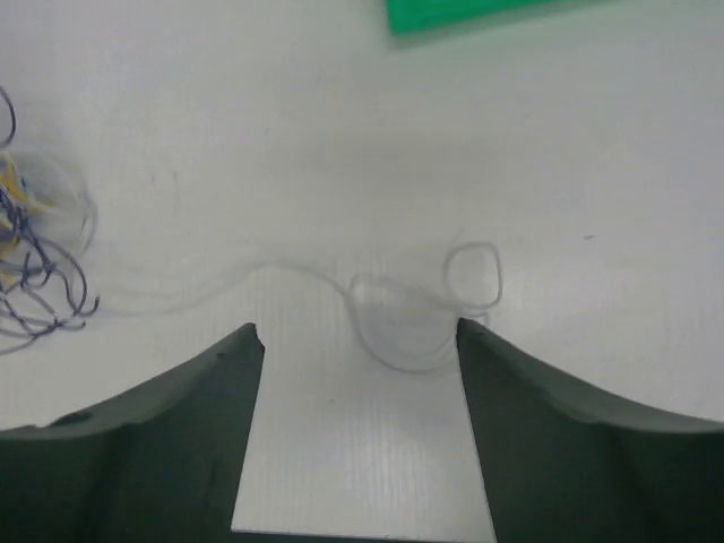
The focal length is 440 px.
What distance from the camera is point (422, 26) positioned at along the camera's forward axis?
0.859 ft

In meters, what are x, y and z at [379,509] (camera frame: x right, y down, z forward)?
(0.010, 0.143, 0.270)

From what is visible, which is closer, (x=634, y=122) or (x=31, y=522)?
(x=31, y=522)

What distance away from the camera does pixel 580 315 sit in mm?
261

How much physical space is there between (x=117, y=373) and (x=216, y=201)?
0.447ft

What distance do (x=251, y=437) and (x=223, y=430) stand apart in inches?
7.53

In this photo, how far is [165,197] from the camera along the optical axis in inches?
11.95

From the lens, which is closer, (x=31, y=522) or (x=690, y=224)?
(x=31, y=522)

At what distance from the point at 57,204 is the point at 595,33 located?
1.247 ft

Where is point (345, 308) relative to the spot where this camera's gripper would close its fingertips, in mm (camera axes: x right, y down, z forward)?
(-10, 2, 132)

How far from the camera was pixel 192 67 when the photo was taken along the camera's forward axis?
307 mm

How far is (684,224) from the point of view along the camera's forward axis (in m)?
0.256

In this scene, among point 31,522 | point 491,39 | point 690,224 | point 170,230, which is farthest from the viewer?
point 170,230

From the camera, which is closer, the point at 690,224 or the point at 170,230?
the point at 690,224

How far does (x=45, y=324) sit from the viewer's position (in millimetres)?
310

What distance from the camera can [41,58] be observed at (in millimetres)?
324

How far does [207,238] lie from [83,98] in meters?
0.144

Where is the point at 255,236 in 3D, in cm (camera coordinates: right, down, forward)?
(-7.2, -2.7, 29.3)

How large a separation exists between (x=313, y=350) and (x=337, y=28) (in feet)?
0.701

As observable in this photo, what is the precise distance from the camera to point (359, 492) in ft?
0.893

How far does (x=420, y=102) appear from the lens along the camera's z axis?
0.283 m

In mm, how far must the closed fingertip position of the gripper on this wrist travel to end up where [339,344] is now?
134

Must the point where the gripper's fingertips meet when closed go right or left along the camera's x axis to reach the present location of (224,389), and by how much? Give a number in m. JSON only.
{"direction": "left", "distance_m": 0.033}

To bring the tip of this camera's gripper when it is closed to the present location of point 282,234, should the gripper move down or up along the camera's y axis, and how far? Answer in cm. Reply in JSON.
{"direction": "up", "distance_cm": 4.6}

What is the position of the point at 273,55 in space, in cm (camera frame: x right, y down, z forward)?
(-6.2, -15.1, 29.9)

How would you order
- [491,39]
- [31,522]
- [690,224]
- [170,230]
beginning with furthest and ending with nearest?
[170,230]
[491,39]
[690,224]
[31,522]

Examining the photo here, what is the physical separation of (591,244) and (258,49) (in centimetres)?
25.2
